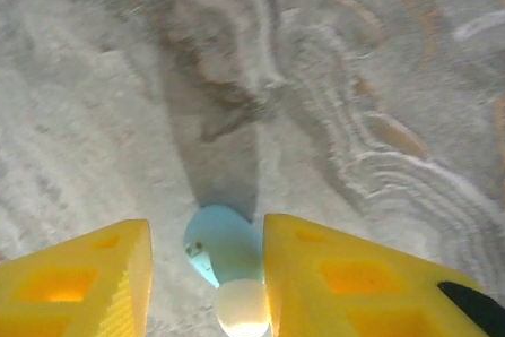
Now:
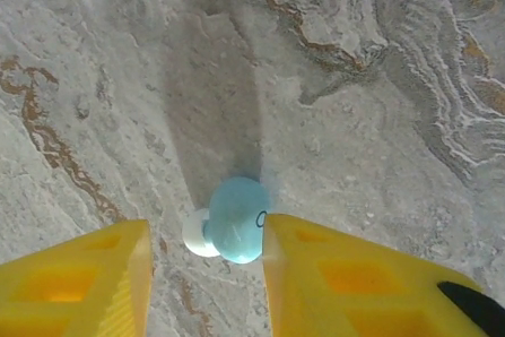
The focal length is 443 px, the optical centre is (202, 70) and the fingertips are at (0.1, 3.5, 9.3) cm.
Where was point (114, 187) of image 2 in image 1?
[5, 237]
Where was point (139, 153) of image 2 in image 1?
[32, 199]
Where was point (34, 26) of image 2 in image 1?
out of view
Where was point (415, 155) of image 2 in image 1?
[314, 190]
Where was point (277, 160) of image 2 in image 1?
[179, 200]
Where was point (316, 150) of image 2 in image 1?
[218, 190]
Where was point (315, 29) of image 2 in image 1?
[213, 67]
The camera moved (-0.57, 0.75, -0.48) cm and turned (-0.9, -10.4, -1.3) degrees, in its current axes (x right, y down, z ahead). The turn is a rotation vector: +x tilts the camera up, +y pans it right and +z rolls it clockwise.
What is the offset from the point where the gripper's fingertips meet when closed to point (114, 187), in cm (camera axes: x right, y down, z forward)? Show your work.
Match in image 1: (5, 237)
Lens distortion: small
Corrected for the turn = (5, 237) rotated by (0.9, 10.4, 1.3) degrees = (92, 216)
Shift in y = 216 - 187 = 29 px
Pixels from centre = 216 - 70 = 146 px
Depth = (focal length * move down - pixels from centre * move ahead) / shift = (443 * 0.75 - 146 * (-0.48)) / 29 = (332.25 - (-70.08)) / 29 = 402.33 / 29 = 13.9 cm
Right of the camera = (x - centre x) * depth / focal length = (114 - 202) * 13.9 / 443 = -2.8 cm
Down from the camera = (y - centre y) * depth / focal length = (187 - 70) * 13.9 / 443 = 3.7 cm
Offset = (right, down, depth) - fingertips = (-2.8, 3.7, 13.9) - (0.1, 3.5, 9.3) = (-2.9, 0.2, 4.6) cm
Between the fingers? no
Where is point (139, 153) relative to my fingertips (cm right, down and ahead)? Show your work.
Match in image 1: (32, 199)
Lens distortion: small
Corrected for the turn = (32, 199) rotated by (0.9, 10.4, 1.3) degrees = (117, 182)
Shift in y = 182 - 153 = 29 px
Pixels from centre = 182 - 70 = 112 px
Depth = (focal length * move down - pixels from centre * move ahead) / shift = (443 * 0.75 - 112 * (-0.48)) / 29 = (332.25 - (-53.76)) / 29 = 386.01 / 29 = 13.3 cm
Right of the camera = (x - centre x) * depth / focal length = (139 - 202) * 13.3 / 443 = -1.9 cm
Down from the camera = (y - centre y) * depth / focal length = (153 - 70) * 13.3 / 443 = 2.5 cm
Offset = (right, down, depth) - fingertips = (-1.9, 2.5, 13.3) - (0.1, 3.5, 9.3) = (-2.0, -1.0, 4.0) cm
Between the fingers? no
